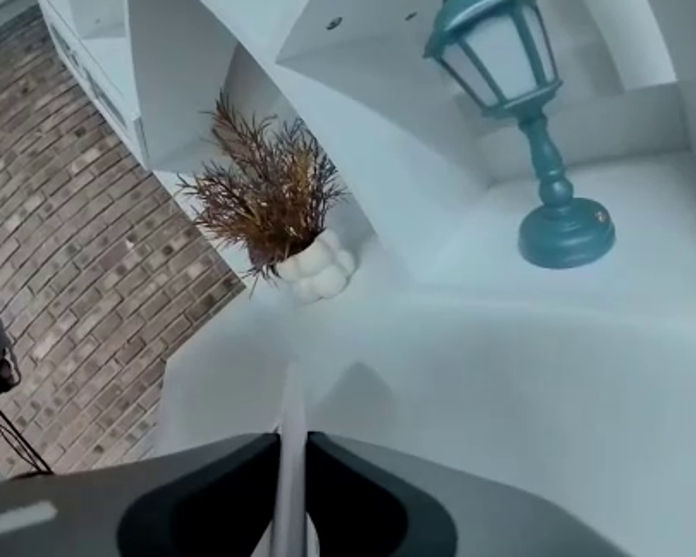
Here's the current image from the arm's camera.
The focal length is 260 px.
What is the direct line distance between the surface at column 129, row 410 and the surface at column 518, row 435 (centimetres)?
110.6 cm.
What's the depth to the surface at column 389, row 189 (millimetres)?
239 mm.
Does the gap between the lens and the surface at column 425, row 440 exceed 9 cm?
Yes.
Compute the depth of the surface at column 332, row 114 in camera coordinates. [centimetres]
20.7 cm.
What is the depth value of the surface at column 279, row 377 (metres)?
0.271 m.
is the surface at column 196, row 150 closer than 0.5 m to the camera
No.
